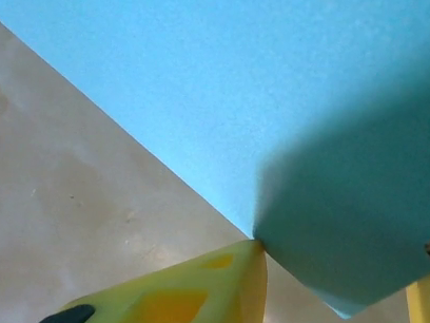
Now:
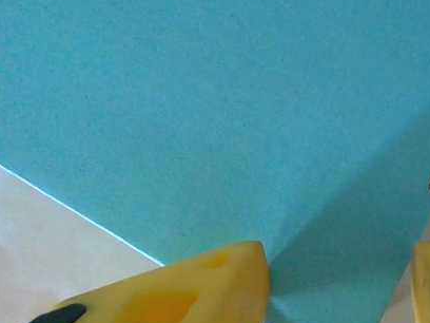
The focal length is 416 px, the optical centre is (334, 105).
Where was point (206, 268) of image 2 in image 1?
on the gripper
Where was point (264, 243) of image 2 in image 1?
moved
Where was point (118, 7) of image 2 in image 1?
out of view
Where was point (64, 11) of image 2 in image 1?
out of view
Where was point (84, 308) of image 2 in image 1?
on the gripper
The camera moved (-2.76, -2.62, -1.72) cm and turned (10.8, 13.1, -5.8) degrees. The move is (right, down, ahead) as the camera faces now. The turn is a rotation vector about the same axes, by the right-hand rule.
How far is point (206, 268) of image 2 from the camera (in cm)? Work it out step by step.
Same point in image 1: it moves with the camera, so can't triangulate
Depth by eye ≈ 7.7 cm
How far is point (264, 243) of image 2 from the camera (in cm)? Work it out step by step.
Same point in image 1: it moved, so can't triangulate
Depth by eye ≈ 9.3 cm
